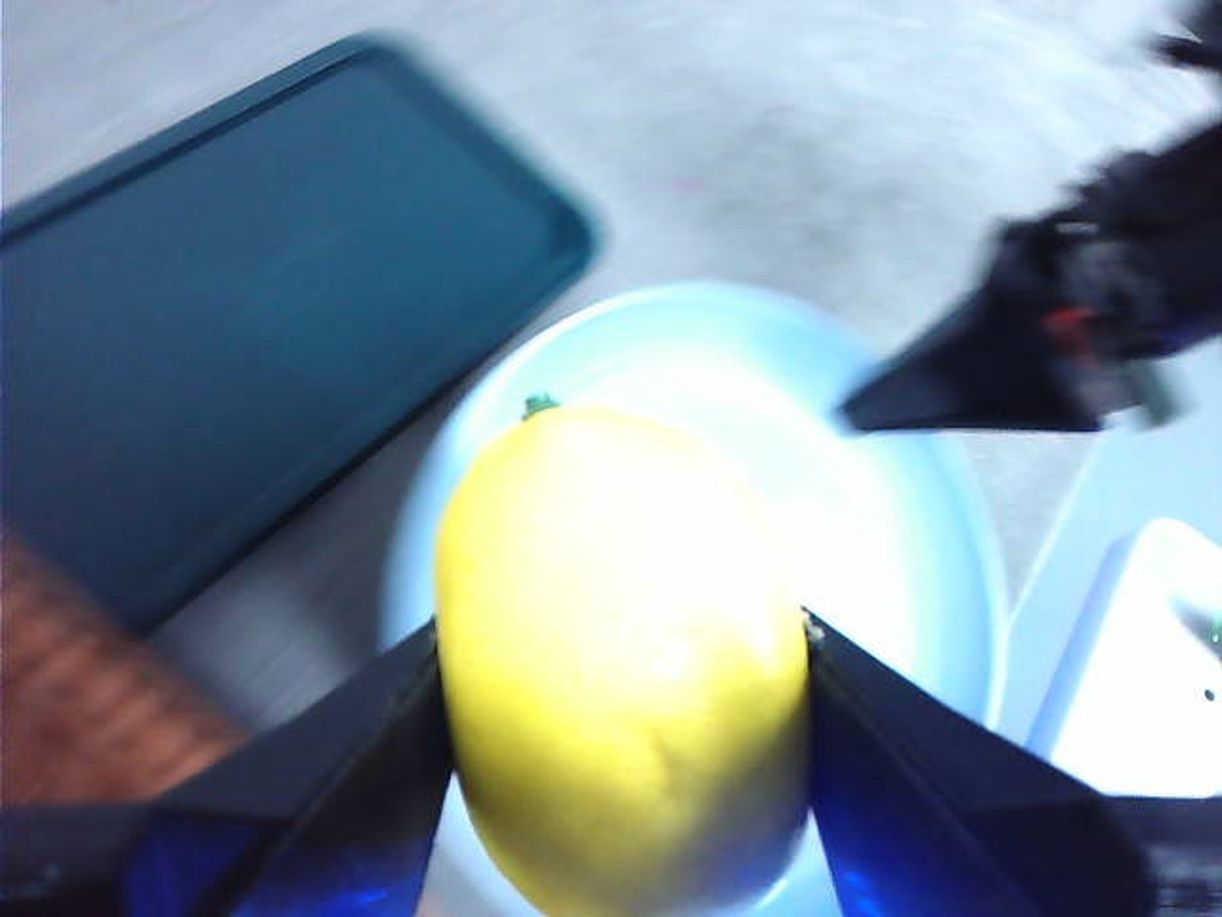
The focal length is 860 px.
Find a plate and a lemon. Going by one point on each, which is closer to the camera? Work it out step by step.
Plate: at (892, 554), depth ≈ 38.4 cm
Lemon: at (621, 644), depth ≈ 9.7 cm
Comparison: 9.7 < 38.4
Answer: lemon
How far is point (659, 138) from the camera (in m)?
0.47
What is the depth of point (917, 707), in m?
0.10
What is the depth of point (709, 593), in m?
0.10
